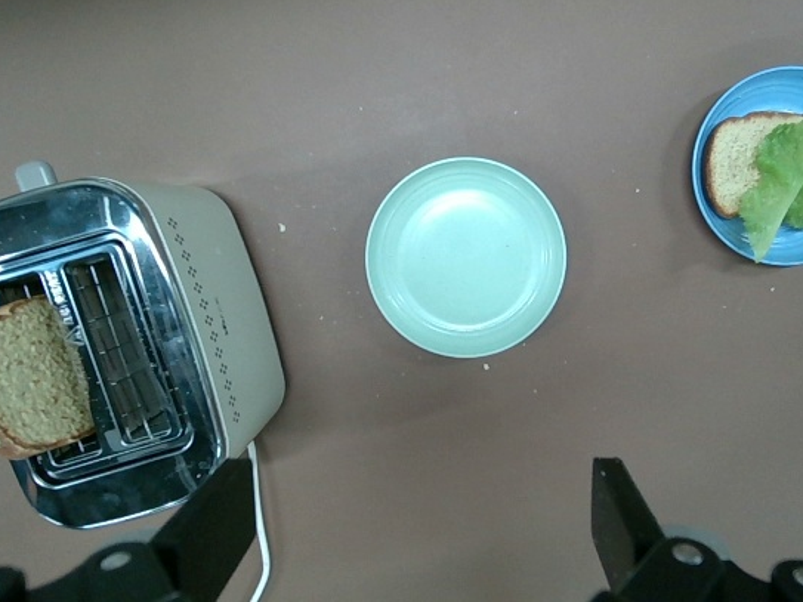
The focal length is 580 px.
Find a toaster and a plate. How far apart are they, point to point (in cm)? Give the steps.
Toaster: at (142, 268), depth ≈ 40.4 cm
Plate: at (465, 250), depth ≈ 58.5 cm
Difference in the image plane ≈ 23.0 cm
Depth difference = 58.5 − 40.4 = 18.1 cm
Total distance = √(difference in the image plane² + depth difference²) = √(23.0² + 18.1²) = 29.3 cm
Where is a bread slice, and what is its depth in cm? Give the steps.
Pixel: (37, 410)
Opposite edges: (18, 300), (41, 452)
Span in the image = √((41 − 18)² + (452 − 300)²) = 154 px
Real span ≈ 10.7 cm
Distance from the camera = focal length × real span ÷ span in the image = 580 × 10.7 ÷ 154 = 40.3 cm
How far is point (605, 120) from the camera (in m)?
0.586
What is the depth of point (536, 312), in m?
0.579
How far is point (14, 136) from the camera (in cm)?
57.4
